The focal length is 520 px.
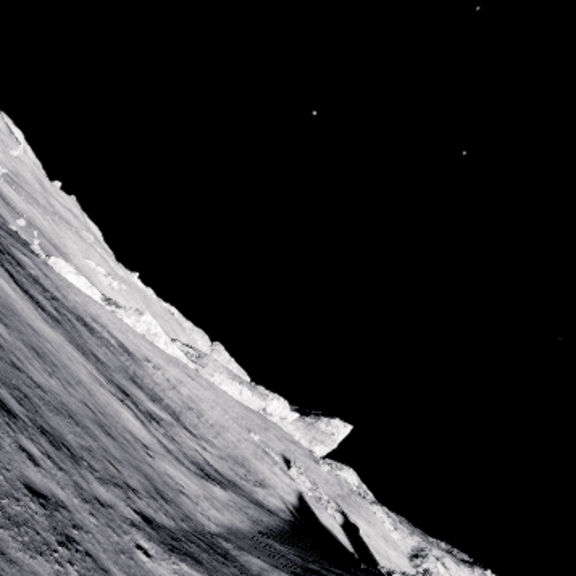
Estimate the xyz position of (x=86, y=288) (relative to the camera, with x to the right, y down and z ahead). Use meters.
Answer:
(-14.34, 0.20, 36.07)

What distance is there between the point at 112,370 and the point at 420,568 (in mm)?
31794

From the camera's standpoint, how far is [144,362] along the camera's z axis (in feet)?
102

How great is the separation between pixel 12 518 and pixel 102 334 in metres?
22.6

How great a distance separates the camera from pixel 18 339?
13.6 m

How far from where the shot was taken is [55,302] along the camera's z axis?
24807mm

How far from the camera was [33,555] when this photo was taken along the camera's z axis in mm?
5887

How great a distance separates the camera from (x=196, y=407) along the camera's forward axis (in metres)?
32.4

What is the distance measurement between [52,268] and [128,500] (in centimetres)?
2785

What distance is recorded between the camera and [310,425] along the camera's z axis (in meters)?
55.1

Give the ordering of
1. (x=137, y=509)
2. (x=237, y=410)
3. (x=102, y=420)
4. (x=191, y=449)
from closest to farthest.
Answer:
(x=137, y=509), (x=102, y=420), (x=191, y=449), (x=237, y=410)

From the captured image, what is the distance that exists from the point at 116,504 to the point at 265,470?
2393 cm

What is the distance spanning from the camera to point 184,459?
20.7m

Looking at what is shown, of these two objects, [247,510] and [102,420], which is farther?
[247,510]

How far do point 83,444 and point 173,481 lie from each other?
527 cm

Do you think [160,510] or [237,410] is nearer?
[160,510]

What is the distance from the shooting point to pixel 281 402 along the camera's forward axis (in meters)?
49.6

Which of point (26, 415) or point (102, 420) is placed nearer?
point (26, 415)

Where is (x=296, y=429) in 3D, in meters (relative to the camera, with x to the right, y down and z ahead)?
(0.71, 14.99, 52.57)

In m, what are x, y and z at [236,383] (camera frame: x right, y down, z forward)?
(-4.70, 8.70, 45.21)

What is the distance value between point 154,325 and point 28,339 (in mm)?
24659

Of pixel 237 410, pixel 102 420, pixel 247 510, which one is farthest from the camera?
pixel 237 410

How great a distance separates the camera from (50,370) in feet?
45.9
